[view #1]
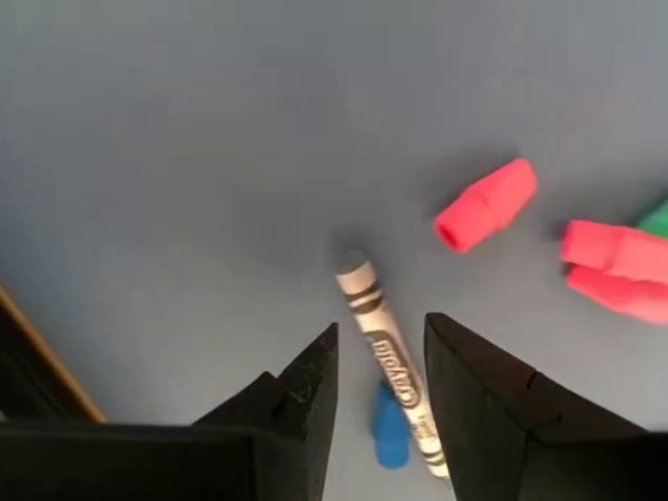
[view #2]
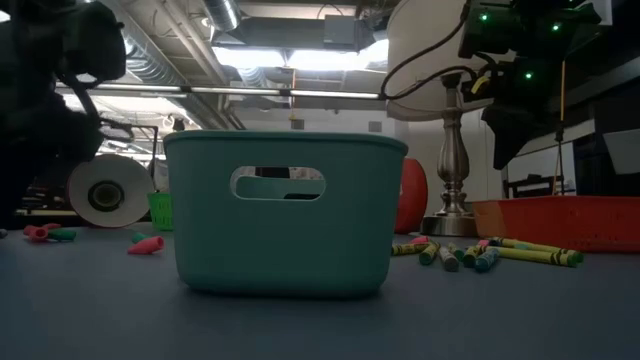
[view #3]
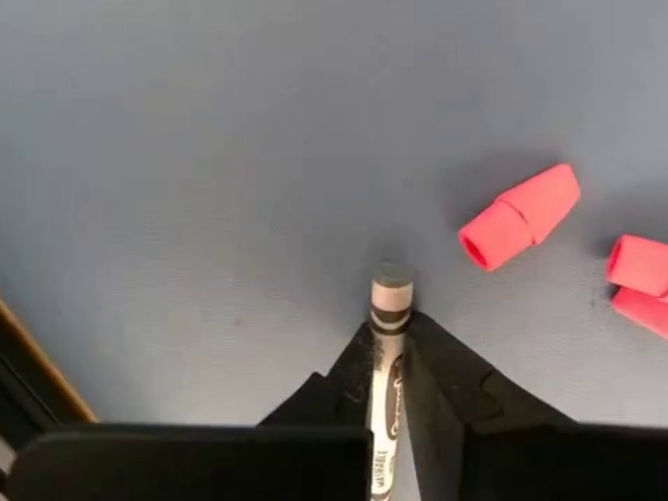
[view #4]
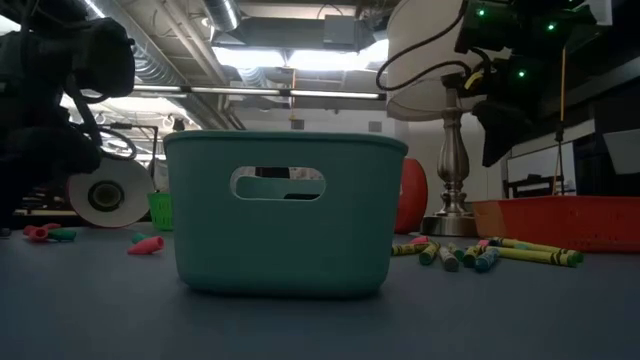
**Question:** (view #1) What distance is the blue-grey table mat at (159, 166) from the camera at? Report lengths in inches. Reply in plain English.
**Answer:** I'd estimate 4.0 inches.

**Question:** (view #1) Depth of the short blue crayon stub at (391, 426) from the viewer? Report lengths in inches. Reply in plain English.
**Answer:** 5.0 inches, roughly.

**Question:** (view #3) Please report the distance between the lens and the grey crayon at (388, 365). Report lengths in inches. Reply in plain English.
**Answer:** It's 3.5 inches away.

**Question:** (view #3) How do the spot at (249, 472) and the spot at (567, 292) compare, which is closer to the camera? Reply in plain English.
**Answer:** The spot at (249, 472), I think.

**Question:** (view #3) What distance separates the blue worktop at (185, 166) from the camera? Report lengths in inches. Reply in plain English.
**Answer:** About 3.5 inches from the camera.

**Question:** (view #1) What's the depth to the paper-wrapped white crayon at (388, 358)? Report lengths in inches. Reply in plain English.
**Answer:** Roughly 4.7 inches from the viewpoint.

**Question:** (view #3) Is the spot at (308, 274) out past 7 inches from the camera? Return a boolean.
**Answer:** false

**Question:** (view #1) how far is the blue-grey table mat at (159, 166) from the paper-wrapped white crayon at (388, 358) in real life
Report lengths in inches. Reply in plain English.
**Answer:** Looks like 2.9 inches.

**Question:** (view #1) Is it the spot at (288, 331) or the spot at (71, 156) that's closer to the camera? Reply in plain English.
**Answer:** That's the spot at (71, 156).

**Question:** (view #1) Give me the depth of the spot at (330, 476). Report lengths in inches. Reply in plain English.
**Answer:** Roughly 6.0 inches from the viewpoint.

